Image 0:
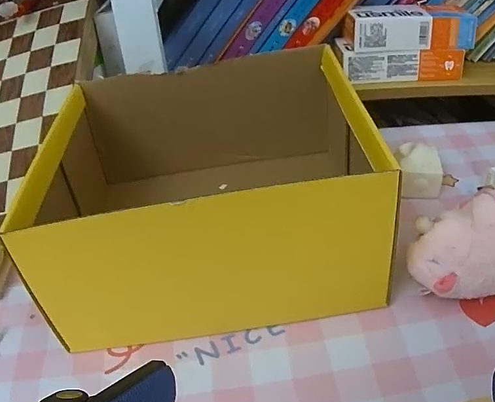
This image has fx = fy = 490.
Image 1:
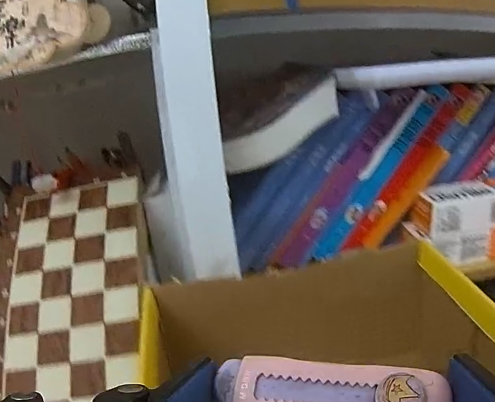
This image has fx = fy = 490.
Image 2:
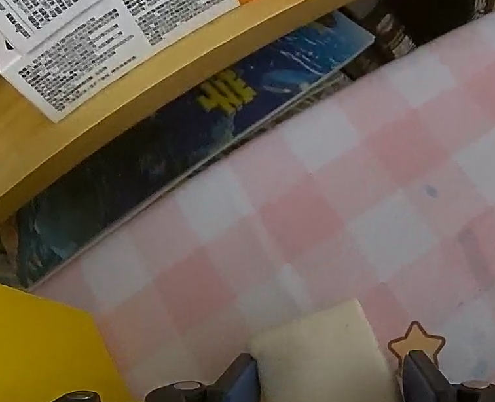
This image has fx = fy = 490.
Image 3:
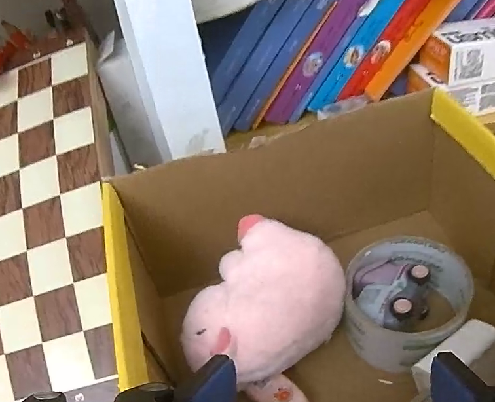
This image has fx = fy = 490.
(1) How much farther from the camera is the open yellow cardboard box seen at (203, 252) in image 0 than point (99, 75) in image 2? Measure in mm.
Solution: 108 mm
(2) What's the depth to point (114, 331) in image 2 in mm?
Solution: about 193 mm
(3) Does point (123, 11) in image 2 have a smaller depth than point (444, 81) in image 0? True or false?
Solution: true
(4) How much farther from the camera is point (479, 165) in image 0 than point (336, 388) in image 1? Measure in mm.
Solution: 320 mm
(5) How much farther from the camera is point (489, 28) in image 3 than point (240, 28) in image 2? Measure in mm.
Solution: 206 mm
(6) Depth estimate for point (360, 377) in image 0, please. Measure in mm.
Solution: about 289 mm
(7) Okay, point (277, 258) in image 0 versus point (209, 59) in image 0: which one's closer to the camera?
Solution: point (277, 258) in image 0
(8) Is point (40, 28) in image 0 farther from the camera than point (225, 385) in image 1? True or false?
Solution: true
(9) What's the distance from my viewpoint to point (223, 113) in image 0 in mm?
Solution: about 463 mm
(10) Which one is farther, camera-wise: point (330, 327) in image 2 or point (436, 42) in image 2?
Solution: point (436, 42) in image 2
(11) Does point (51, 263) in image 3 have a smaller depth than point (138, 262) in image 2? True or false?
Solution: false
